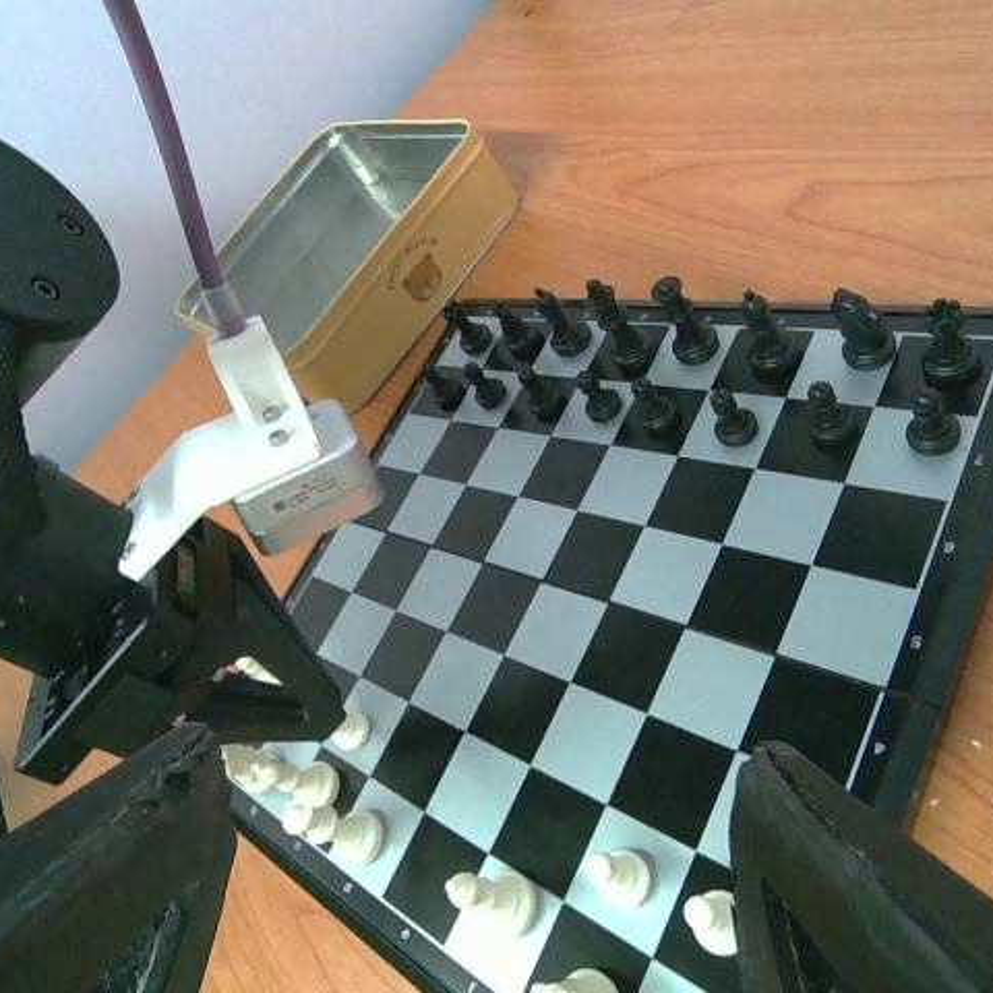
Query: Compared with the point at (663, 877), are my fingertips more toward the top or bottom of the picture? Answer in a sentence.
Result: The fingertips are closer to the top edge than the point at (663, 877).
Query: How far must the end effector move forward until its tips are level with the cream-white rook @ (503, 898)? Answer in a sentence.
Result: The approach depth from the fingertips to the cream-white rook @ (503, 898) is about 3.5 inches.
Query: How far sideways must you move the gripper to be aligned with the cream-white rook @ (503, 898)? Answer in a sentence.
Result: The TCP must translate sideways to align with the cream-white rook @ (503, 898), by 0.2 inches right.
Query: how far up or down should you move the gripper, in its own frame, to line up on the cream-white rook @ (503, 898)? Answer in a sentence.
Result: Looking through the wrist camera, the vertical separation between the gripper's forward line and the cream-white rook @ (503, 898) is 5.9 inches down.
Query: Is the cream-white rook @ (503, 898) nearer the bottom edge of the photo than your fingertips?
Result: Yes.
